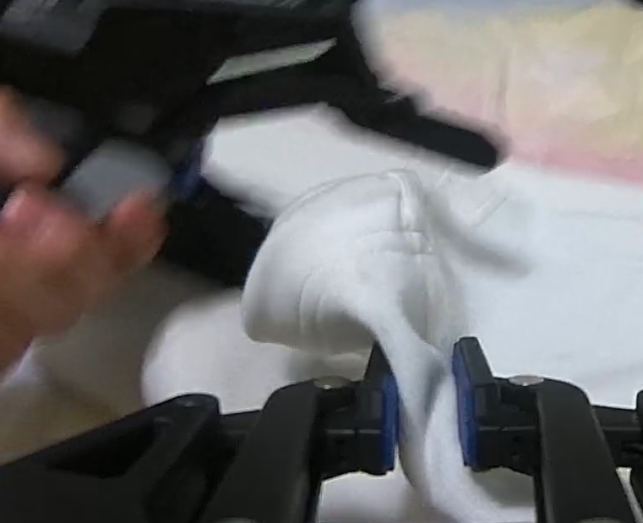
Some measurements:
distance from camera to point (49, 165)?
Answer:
approx. 18.3 centimetres
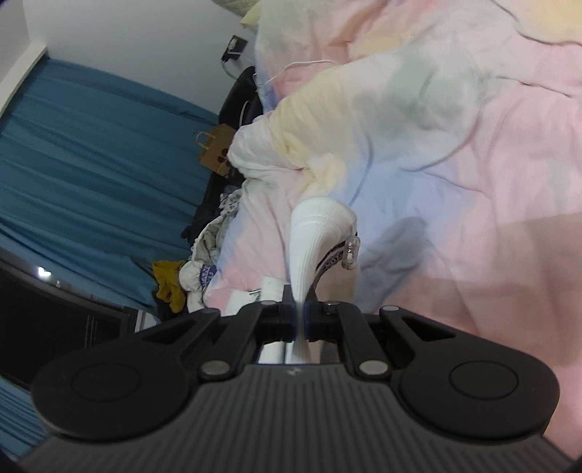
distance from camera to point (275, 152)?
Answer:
approx. 57.0 centimetres
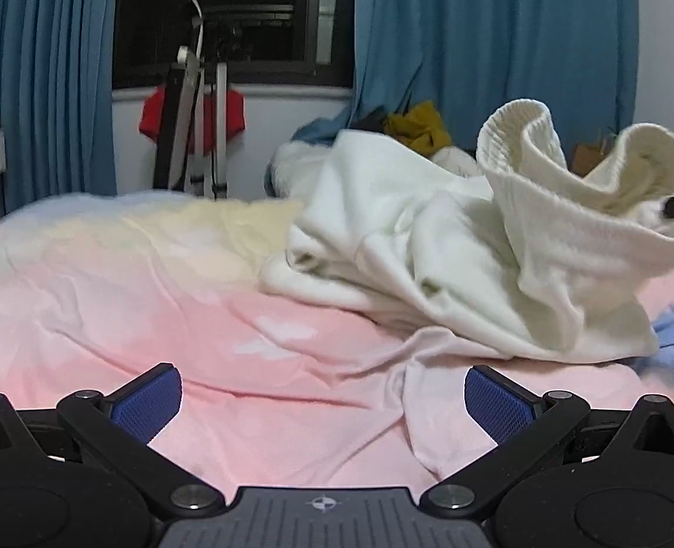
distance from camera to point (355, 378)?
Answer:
approx. 29.0 centimetres
